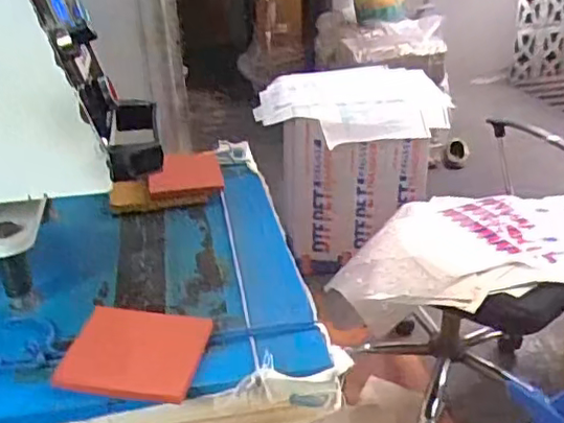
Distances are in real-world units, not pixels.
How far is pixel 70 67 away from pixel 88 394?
22.5 centimetres

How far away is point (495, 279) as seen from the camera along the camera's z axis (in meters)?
1.472

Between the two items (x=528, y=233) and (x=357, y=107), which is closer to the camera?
(x=528, y=233)

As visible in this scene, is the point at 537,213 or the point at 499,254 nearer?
the point at 499,254

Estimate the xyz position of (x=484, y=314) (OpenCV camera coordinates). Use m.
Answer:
(0.447, 0.228, 1.430)

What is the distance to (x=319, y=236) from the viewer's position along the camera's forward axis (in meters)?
2.525

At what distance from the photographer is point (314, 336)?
479mm

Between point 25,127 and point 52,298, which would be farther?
point 52,298

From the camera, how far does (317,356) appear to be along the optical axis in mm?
461

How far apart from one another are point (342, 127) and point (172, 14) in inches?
29.36

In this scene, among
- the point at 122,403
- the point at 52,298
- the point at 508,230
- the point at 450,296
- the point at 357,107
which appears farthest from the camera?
the point at 357,107

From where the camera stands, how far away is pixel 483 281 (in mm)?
1457

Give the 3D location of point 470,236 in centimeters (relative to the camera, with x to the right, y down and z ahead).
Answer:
(47.6, 6.3, 164.2)

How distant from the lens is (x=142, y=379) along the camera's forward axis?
0.426 meters

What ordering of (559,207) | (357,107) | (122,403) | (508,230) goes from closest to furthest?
1. (122,403)
2. (508,230)
3. (559,207)
4. (357,107)

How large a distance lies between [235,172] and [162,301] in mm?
247

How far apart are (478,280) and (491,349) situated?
0.501 m

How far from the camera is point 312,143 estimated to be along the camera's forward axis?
7.427 ft

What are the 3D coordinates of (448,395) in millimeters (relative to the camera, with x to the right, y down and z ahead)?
(480, 532, 1874)

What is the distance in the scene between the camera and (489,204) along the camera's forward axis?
179.2 centimetres

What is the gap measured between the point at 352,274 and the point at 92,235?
99.5 cm

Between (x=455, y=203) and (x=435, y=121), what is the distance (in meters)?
0.634

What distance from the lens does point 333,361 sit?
46.6 cm
